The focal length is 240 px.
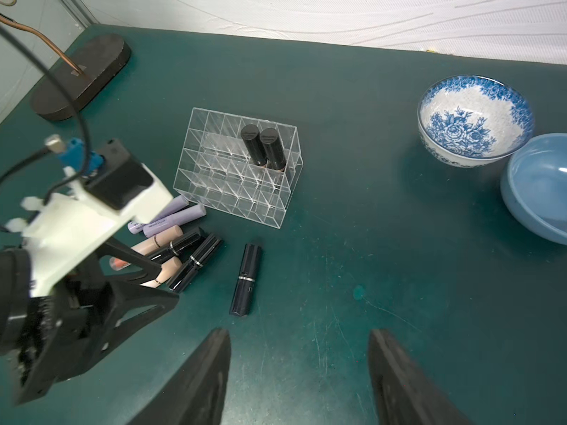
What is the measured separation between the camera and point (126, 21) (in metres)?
0.564

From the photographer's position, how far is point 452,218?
281 millimetres

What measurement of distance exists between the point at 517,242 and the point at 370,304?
0.592 ft

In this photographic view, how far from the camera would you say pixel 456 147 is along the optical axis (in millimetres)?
300

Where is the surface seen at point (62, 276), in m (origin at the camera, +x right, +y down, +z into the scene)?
(-0.135, 0.037, 0.152)

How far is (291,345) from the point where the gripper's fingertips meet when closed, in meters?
0.187

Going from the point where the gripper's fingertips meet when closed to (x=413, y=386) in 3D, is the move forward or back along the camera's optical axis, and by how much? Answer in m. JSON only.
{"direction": "back", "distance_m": 0.032}

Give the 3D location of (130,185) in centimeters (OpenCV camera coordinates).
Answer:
(-10.0, -1.7, 16.1)

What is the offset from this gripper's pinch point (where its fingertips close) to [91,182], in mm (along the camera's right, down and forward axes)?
(-118, -65, 49)

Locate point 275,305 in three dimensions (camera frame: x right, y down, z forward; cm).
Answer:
(-0.8, 10.1, 28.0)

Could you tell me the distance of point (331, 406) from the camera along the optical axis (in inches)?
9.27

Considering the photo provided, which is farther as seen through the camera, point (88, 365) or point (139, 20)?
point (139, 20)

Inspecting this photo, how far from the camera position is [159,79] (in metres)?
0.476

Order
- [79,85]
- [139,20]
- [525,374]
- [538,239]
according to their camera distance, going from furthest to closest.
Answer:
[139,20]
[79,85]
[538,239]
[525,374]

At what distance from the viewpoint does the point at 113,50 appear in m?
0.502

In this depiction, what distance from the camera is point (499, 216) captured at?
27.2 centimetres

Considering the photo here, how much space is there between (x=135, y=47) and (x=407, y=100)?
0.575 meters

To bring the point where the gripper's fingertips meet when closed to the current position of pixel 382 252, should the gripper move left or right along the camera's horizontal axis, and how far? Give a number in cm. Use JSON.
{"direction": "right", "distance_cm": 11.5}

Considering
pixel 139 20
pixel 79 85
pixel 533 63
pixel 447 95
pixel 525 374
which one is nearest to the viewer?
pixel 525 374

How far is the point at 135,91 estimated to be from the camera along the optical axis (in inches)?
18.66

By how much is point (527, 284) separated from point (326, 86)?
0.362 metres

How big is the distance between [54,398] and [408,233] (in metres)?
0.444

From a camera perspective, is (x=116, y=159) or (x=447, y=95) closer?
(x=116, y=159)

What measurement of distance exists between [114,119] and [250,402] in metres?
0.483

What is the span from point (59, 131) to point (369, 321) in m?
0.608

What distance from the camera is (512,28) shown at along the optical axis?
1.091ft

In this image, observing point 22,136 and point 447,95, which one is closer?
point 447,95
